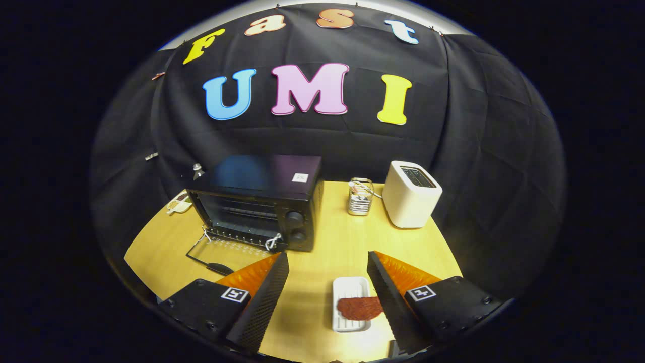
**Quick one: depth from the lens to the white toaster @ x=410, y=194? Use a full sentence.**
The estimated depth of the white toaster @ x=410, y=194 from the camera is 39.4 centimeters.

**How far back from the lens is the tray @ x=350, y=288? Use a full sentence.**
The camera sees the tray @ x=350, y=288 at a depth of 25.8 centimeters.

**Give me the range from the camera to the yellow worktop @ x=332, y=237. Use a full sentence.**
The camera is separated from the yellow worktop @ x=332, y=237 by 44.2 centimeters.

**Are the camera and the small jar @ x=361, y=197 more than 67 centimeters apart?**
Nope

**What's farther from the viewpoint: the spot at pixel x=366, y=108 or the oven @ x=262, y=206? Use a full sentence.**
In terms of distance to the camera, between the spot at pixel x=366, y=108 and the oven @ x=262, y=206 the larger belongs to the spot at pixel x=366, y=108.

